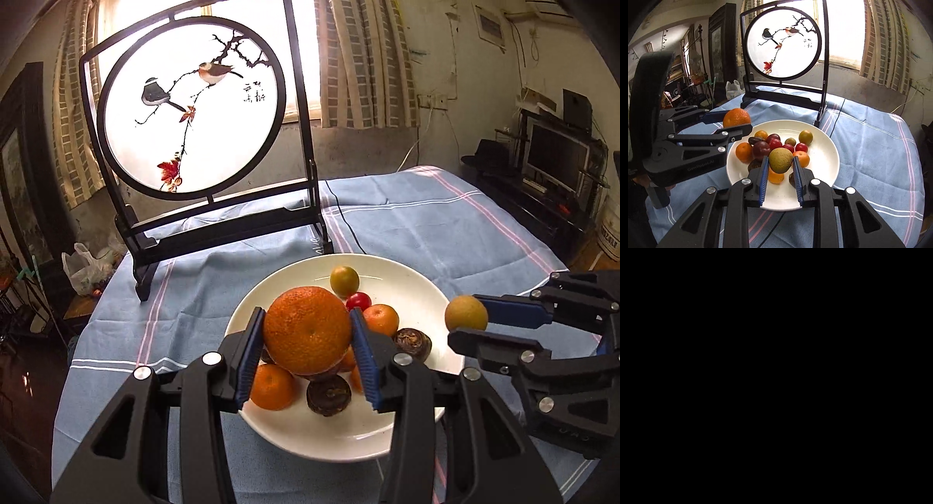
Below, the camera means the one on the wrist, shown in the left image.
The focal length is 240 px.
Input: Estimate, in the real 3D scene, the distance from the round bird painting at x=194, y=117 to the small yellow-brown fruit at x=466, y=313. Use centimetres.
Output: 38.1 centimetres
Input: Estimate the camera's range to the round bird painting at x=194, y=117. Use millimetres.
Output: 276 millimetres
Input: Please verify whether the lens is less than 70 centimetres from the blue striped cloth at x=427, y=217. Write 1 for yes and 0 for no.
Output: 1
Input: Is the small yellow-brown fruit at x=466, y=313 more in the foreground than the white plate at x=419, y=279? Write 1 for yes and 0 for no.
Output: 1
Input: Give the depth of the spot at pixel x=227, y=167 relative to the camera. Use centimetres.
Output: 33.7 centimetres
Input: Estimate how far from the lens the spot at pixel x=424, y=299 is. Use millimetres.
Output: 260 millimetres
